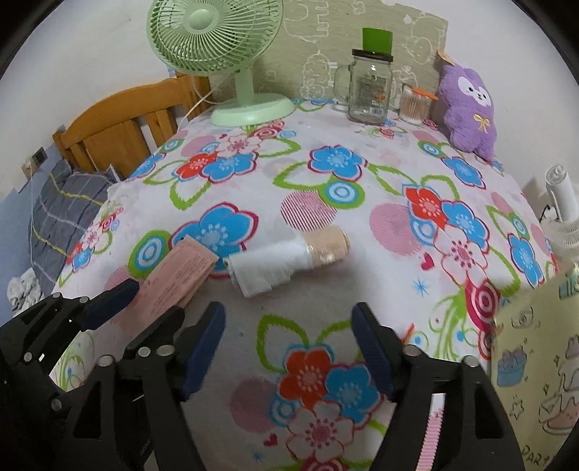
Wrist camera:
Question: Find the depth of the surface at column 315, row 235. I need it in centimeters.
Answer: 17.1 centimeters

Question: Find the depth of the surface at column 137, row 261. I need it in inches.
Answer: 7.3 inches

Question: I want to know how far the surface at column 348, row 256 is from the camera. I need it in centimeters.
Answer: 17.6 centimeters

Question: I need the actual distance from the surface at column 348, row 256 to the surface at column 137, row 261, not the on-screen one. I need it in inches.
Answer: 7.8 inches

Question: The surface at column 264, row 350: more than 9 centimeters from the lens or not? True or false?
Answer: True

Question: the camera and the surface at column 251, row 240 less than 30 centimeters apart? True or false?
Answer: True

